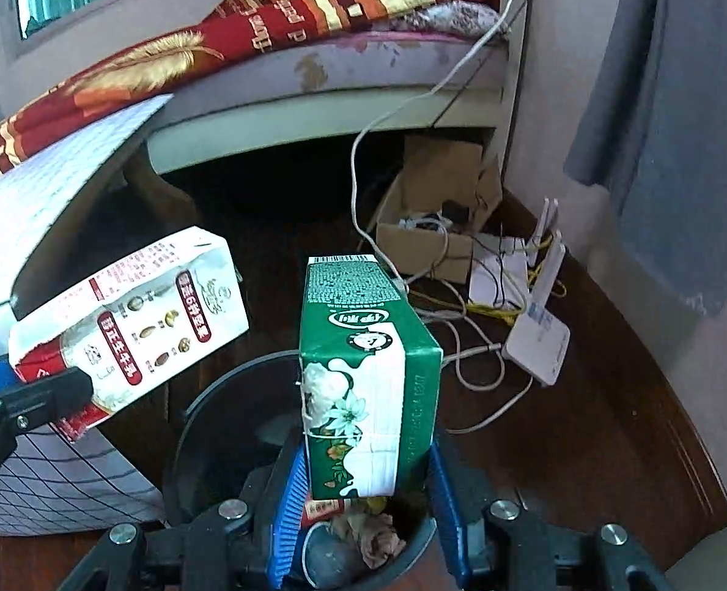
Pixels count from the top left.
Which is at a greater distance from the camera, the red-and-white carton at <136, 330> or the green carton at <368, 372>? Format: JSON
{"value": "red-and-white carton"}
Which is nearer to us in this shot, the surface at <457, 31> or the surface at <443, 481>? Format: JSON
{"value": "surface at <443, 481>"}
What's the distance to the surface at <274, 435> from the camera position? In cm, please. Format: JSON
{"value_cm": 43.3}
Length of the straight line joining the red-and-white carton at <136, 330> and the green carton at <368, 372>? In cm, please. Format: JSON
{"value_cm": 10.5}
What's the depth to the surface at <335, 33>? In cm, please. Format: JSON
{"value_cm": 58.7}
